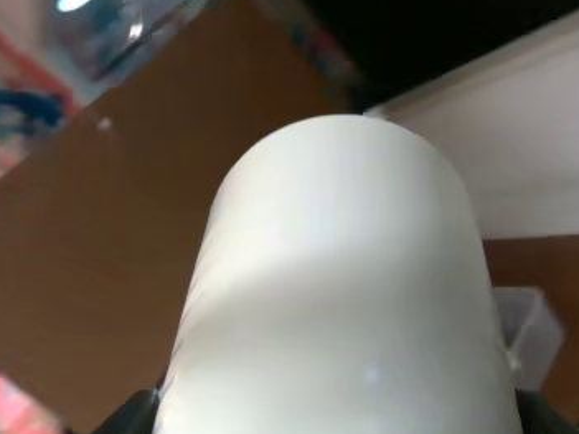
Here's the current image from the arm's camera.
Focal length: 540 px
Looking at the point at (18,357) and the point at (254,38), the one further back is the point at (254,38).
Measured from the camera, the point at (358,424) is 7 centimeters away.
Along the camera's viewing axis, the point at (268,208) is 9 centimeters out.
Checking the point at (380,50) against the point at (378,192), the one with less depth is the point at (378,192).
